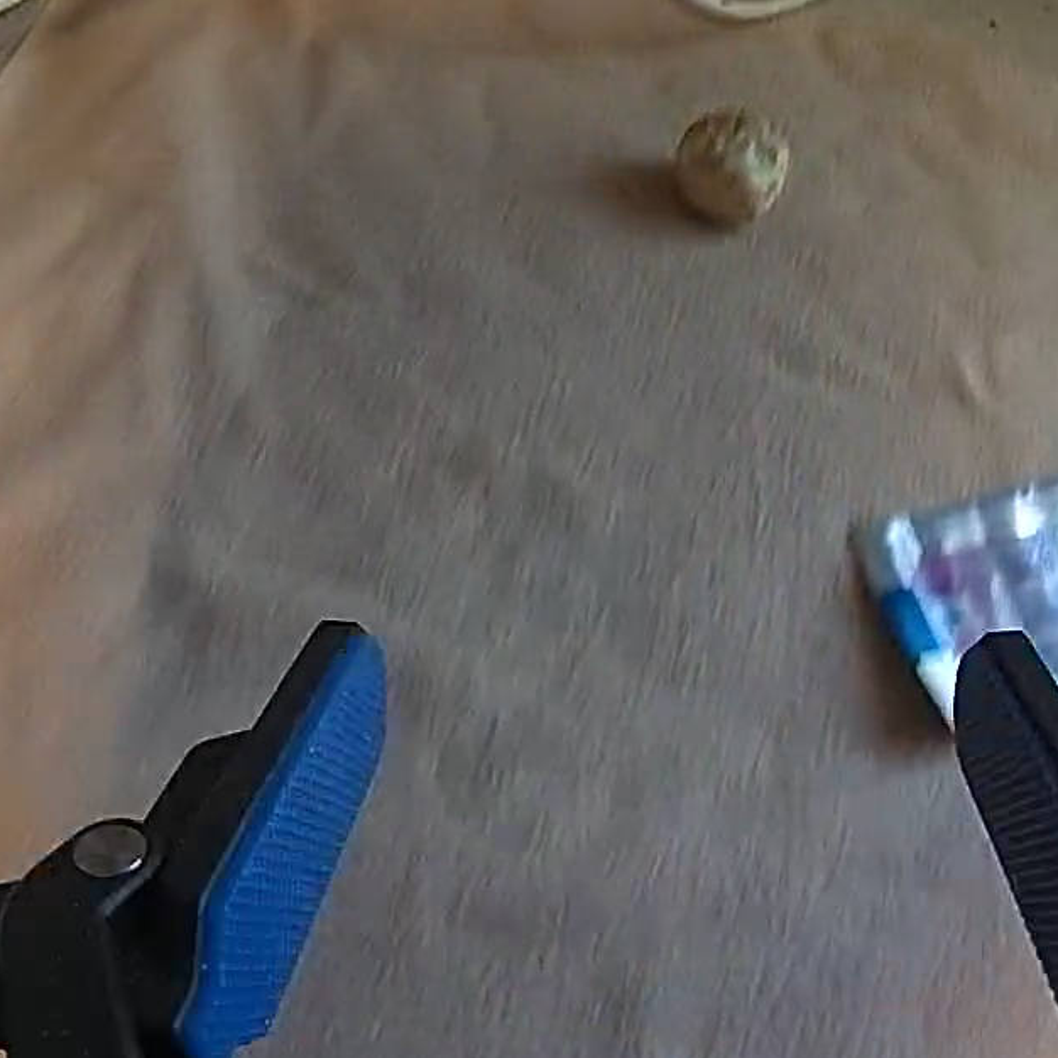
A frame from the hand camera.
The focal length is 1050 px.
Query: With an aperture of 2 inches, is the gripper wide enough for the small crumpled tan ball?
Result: yes
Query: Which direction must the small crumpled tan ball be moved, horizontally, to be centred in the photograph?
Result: left
